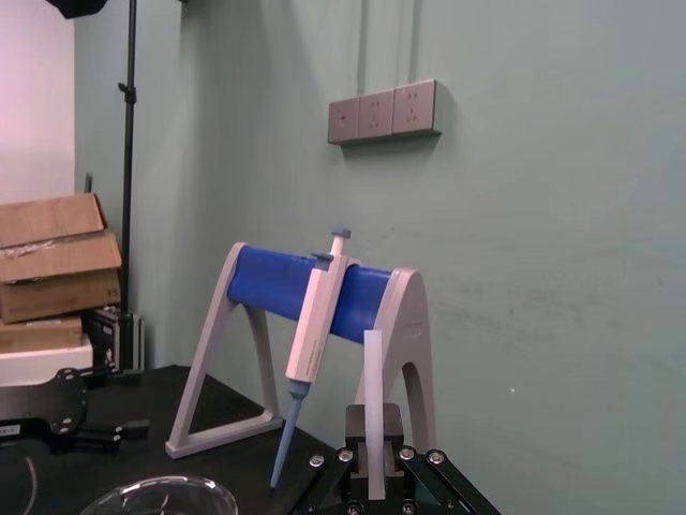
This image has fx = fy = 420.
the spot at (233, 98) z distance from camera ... 1.2 m
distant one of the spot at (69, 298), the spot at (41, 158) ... the spot at (41, 158)
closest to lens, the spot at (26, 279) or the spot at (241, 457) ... the spot at (241, 457)
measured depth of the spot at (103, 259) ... 1.7 m
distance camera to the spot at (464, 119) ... 0.7 m
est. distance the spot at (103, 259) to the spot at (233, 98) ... 0.9 m
